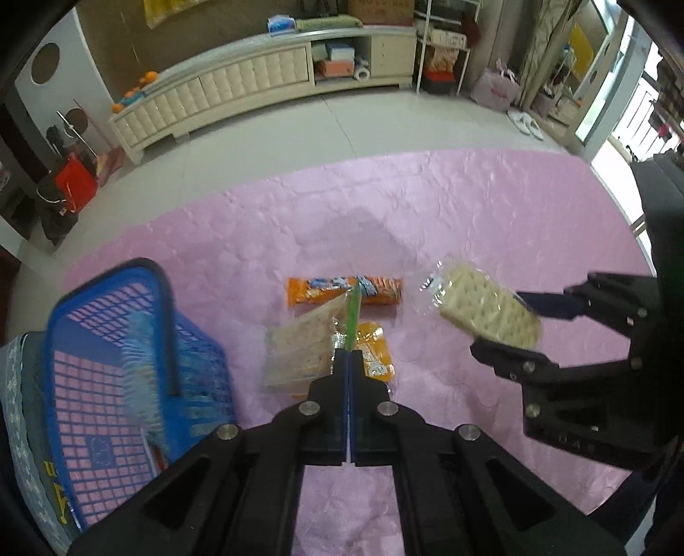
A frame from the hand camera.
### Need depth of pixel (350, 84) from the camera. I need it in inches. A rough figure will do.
44 in.

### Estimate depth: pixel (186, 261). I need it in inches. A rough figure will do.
11 in.

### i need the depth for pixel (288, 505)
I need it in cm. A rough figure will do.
4 cm.

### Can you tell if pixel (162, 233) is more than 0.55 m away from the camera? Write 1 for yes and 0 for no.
0

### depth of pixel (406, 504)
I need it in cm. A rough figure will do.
4 cm.

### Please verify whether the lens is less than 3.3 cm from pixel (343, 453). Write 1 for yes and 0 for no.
0

